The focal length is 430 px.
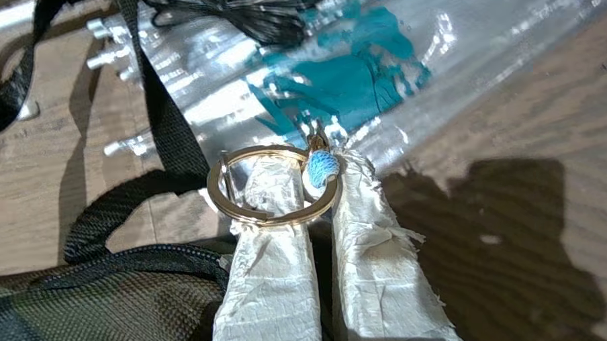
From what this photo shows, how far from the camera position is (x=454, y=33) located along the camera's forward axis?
0.268 meters

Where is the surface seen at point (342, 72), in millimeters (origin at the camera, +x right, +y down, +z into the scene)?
(24, -62, 277)

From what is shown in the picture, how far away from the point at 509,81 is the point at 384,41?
0.081 m

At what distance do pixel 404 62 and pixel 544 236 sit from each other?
13.5 cm

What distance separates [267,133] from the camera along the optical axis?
0.286m

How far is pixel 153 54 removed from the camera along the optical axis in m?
0.287

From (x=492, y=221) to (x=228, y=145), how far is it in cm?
17.4

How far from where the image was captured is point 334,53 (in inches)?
10.84

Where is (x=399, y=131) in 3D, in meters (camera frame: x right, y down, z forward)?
(0.061, -0.024, 0.281)

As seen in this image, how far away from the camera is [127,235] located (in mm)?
309

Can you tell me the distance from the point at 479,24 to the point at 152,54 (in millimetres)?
207

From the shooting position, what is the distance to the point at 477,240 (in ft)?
0.895

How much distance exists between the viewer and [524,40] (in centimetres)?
26.7

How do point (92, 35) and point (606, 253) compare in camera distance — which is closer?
point (606, 253)

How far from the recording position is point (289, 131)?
0.930 ft

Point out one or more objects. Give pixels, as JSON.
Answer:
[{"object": "gold ring", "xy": [273, 184]}]

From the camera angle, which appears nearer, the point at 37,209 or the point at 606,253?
the point at 606,253
